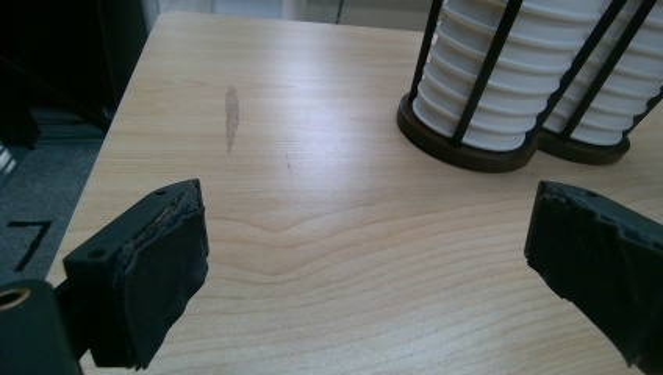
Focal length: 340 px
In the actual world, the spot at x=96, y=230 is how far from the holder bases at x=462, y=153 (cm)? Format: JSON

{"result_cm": 21.4}

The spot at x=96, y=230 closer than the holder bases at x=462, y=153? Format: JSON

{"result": true}

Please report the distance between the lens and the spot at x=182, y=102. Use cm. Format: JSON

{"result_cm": 24.9}

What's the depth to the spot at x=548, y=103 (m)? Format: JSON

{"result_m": 0.231}

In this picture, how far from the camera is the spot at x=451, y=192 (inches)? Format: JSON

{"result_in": 8.4}

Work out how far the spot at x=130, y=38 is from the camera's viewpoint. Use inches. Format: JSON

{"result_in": 47.8}

